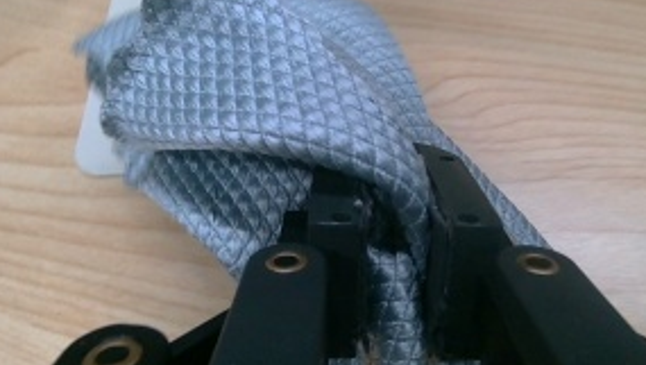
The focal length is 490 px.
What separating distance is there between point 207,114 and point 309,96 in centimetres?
2.1

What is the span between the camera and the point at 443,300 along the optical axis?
80 mm

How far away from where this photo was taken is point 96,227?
15.0 centimetres

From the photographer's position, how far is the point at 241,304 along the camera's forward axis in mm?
64

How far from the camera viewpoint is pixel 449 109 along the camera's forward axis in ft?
0.507

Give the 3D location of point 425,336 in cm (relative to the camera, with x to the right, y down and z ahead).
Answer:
(1.8, 2.7, 8.7)

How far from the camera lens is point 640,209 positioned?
0.134 m

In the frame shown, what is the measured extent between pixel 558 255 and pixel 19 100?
0.180 meters

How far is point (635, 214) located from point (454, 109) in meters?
0.059

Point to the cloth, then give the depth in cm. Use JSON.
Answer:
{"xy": [259, 78], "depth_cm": 9.1}

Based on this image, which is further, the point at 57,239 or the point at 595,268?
the point at 57,239

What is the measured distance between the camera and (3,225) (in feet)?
0.504

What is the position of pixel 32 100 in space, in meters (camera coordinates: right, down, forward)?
(-0.101, -0.029, 0.175)

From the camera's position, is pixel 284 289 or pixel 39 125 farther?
pixel 39 125

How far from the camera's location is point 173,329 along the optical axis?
0.133 metres

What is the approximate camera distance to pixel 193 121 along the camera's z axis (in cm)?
9.5

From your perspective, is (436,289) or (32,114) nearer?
(436,289)
